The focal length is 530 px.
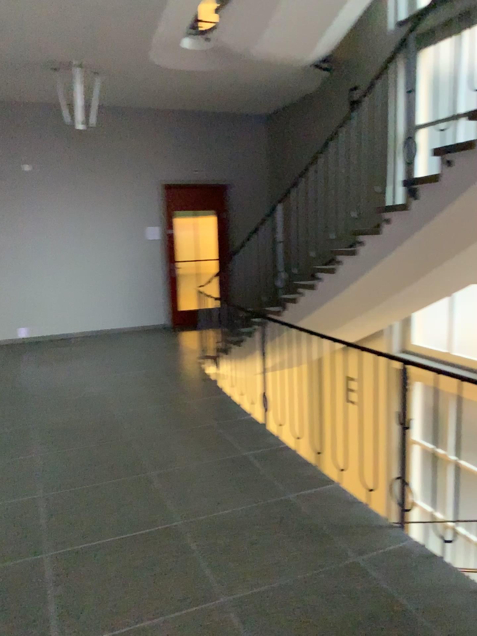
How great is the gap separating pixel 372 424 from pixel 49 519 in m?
1.87

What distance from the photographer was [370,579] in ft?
7.77

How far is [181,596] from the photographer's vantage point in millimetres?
2299

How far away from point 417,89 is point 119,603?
3338mm

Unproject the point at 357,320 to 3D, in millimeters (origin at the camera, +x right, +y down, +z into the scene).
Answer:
(1123, 89, 4922)

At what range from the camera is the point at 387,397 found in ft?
9.04

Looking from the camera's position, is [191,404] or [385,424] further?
[191,404]

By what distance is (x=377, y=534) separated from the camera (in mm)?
2693

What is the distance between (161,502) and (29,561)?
30.8 inches

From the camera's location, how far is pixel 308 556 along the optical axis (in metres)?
2.55

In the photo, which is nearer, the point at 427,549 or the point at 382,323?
the point at 427,549

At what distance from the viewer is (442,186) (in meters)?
3.31

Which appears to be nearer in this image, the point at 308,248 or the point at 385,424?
the point at 385,424

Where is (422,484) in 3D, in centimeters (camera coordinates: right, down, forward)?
(92, 86, 261)

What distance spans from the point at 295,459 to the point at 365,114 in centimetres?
255

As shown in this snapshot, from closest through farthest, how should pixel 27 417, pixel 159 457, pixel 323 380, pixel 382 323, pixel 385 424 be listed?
pixel 385 424 → pixel 323 380 → pixel 159 457 → pixel 27 417 → pixel 382 323

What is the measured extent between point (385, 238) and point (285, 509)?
2.03 m

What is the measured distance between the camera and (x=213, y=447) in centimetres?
390

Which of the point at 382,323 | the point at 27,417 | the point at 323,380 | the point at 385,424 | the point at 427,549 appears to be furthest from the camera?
the point at 382,323

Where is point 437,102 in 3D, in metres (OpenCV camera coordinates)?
(1.23, -1.29, 3.25)

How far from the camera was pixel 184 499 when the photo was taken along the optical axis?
3.12 metres

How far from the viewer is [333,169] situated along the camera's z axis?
14.2 ft

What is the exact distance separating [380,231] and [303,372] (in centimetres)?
122
